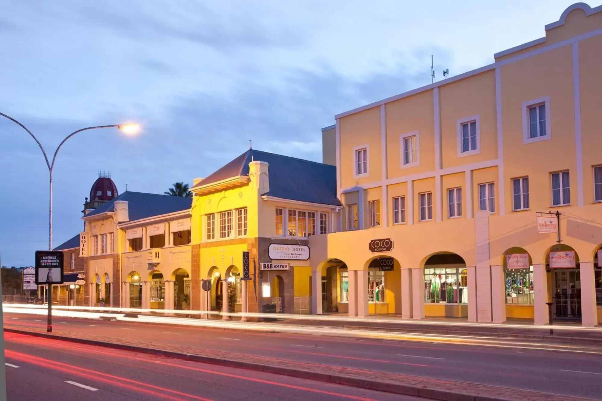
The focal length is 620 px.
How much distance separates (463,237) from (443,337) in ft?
23.9

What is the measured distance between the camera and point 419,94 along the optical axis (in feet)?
115

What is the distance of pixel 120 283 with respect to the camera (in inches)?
2063

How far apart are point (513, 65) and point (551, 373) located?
821 inches

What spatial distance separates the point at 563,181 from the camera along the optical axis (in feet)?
94.0

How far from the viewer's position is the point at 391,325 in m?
29.0

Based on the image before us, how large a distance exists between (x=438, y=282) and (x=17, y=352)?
22961mm

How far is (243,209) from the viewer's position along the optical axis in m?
38.6

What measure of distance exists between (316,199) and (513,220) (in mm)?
14916

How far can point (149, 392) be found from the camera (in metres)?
11.2

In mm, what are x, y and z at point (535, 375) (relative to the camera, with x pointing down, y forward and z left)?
(3594, 12719, -4806)

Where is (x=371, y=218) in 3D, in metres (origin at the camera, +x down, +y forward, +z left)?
(1.08, 38.09, -4.32)

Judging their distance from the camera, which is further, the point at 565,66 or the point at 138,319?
the point at 138,319

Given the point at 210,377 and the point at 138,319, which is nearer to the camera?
the point at 210,377

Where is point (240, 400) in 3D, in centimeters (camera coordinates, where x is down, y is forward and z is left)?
(331, 1027, 100)

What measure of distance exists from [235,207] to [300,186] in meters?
4.64

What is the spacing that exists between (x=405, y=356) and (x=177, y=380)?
6868 mm

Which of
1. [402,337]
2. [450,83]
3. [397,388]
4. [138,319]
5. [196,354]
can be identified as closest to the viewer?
[397,388]

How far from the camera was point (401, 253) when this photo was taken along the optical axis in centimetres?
3294

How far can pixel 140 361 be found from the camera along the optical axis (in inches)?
642

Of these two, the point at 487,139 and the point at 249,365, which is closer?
the point at 249,365

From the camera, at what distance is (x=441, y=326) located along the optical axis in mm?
27219

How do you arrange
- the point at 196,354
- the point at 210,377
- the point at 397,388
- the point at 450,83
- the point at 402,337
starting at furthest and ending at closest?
1. the point at 450,83
2. the point at 402,337
3. the point at 196,354
4. the point at 210,377
5. the point at 397,388
